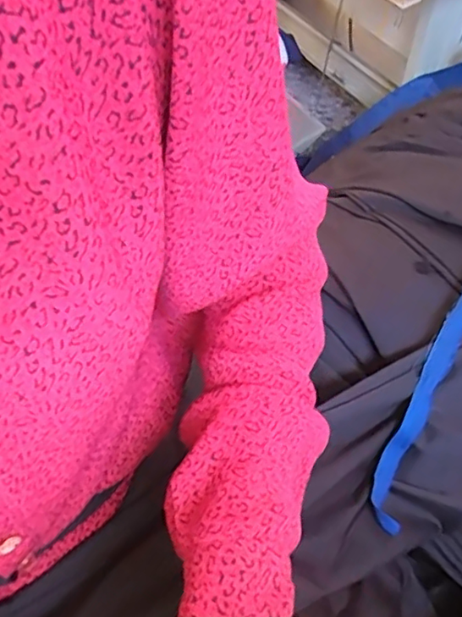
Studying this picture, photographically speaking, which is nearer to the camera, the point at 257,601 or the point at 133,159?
the point at 133,159

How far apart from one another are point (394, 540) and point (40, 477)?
324 mm

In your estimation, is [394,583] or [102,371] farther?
[394,583]

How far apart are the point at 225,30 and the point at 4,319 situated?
13.5 centimetres

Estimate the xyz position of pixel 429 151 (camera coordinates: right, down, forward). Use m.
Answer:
(0.236, -0.186, 0.666)

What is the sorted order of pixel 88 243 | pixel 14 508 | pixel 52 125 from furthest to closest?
1. pixel 14 508
2. pixel 88 243
3. pixel 52 125

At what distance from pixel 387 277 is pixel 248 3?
385mm

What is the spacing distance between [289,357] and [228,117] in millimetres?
128

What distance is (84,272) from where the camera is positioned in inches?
8.35

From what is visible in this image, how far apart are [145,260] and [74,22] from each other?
0.310 ft

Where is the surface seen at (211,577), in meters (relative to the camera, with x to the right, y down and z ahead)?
(-0.008, 0.119, 0.252)

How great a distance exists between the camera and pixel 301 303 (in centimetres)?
32.1

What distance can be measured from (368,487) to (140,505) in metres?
0.190

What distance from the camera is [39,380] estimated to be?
0.227m

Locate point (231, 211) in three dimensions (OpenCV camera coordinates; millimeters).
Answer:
(1, -48, 288)

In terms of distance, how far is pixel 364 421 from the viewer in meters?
0.488

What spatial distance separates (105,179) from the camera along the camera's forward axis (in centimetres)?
21.7

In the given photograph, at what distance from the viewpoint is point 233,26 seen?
0.738 feet

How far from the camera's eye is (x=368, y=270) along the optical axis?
576 mm

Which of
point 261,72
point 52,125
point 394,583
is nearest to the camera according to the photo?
point 52,125

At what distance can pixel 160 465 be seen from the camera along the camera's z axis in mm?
429

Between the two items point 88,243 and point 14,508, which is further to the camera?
point 14,508

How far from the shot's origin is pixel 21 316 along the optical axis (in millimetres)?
213
